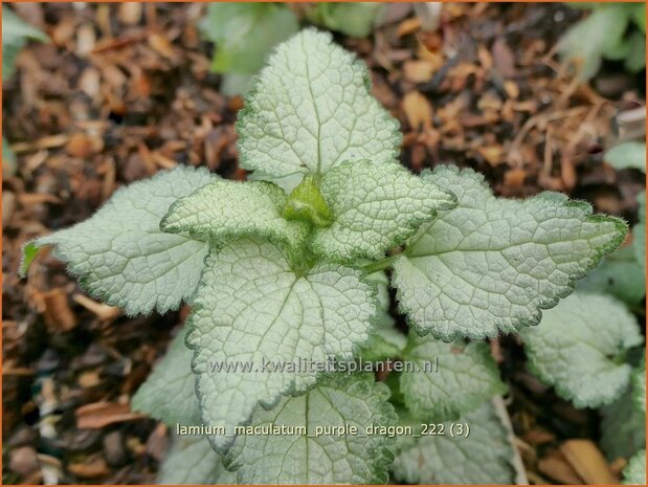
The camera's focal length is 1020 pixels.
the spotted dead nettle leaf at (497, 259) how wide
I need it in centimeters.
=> 3.1 cm
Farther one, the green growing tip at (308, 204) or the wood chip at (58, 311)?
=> The wood chip
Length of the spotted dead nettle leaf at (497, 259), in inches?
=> 1.7 in
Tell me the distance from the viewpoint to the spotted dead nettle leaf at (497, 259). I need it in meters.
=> 0.192 m
